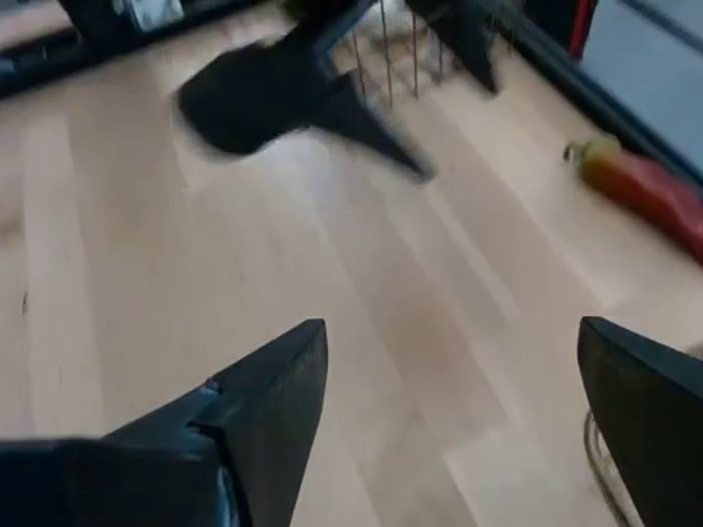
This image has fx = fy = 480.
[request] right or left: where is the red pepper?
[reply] right
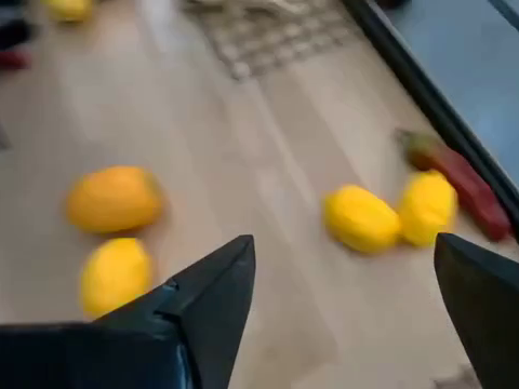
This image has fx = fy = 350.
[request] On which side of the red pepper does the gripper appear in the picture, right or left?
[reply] left
